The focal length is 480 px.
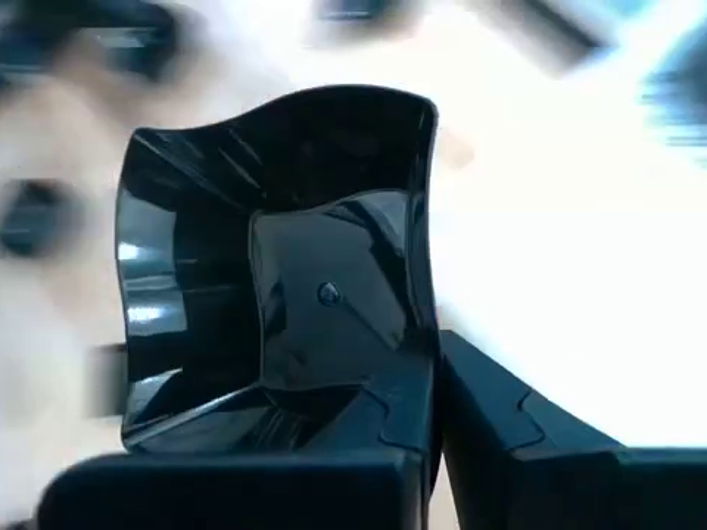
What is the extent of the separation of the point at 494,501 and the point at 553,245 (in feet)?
1.100

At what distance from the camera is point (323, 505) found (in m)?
0.036

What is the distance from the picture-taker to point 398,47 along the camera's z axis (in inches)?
17.58

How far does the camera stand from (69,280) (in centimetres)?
48.8

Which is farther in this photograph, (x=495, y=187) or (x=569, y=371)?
(x=495, y=187)

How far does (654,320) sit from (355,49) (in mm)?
355

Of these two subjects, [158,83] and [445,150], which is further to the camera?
[158,83]

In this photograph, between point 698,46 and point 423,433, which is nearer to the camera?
point 423,433

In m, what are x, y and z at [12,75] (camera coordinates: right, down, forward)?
(-0.393, -0.219, 0.579)

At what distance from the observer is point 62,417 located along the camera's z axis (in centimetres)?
45.3

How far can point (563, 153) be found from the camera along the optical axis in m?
0.378

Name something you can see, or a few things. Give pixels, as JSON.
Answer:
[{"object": "wavy-edged black plate", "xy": [280, 280]}]

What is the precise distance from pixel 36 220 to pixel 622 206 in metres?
0.552

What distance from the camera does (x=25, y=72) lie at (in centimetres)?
57.8

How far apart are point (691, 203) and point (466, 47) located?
0.762 ft

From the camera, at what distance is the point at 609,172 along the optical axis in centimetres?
36.4

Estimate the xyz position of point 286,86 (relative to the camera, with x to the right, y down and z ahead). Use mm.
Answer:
(-65, -175, 472)

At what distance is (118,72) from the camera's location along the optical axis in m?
0.538
